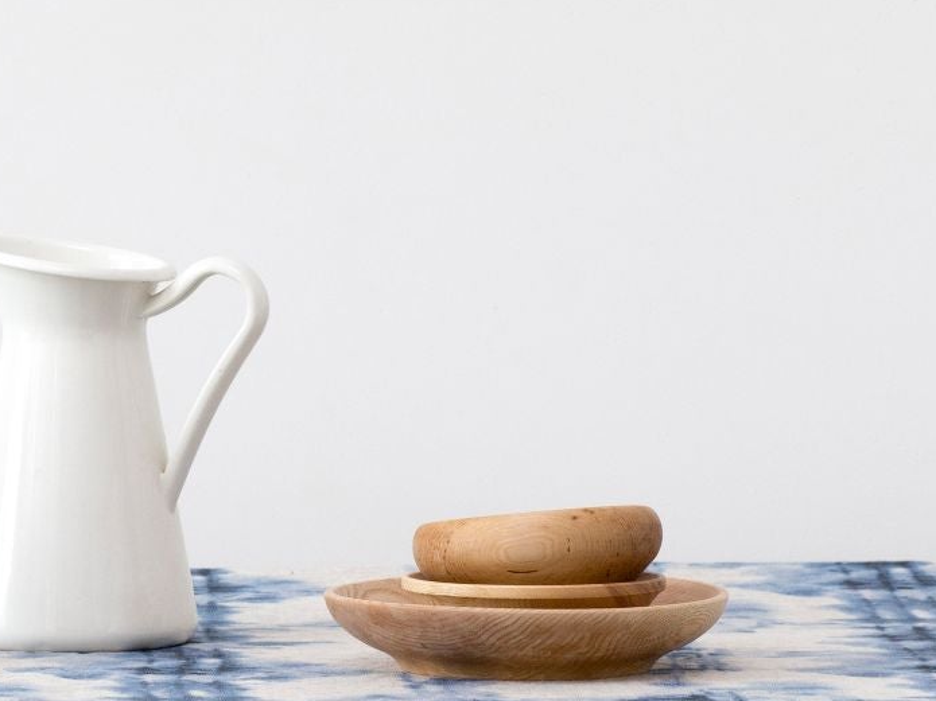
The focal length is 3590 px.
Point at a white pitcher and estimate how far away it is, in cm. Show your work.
Position in the image: (84, 451)
Edge pixels: (68, 649), (104, 249)
Span in the image = √((104 - 68)² + (649 - 249)²) = 402 px
Physical span ≈ 22.0 cm
Distance = focal length × physical span / span in the image = 3590 × 22.0 / 402 = 196.5 cm
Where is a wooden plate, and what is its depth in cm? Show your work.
Position in the image: (521, 633)
Edge pixels: (336, 620), (699, 633)
Span in the image = √((699 - 336)² + (633 - 620)²) = 363 px
Physical span ≈ 18.5 cm
Distance = focal length × physical span / span in the image = 3590 × 18.5 / 363 = 183.0 cm
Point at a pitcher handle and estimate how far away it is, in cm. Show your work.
Position in the image: (222, 363)
Edge pixels: (170, 505), (225, 257)
Span in the image = √((225 - 170)² + (505 - 257)²) = 254 px
Physical span ≈ 14.0 cm
Distance = focal length × physical span / span in the image = 3590 × 14.0 / 254 = 197.9 cm
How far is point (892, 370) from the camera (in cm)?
251.5
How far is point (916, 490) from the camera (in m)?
2.522
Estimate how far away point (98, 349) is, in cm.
196.5
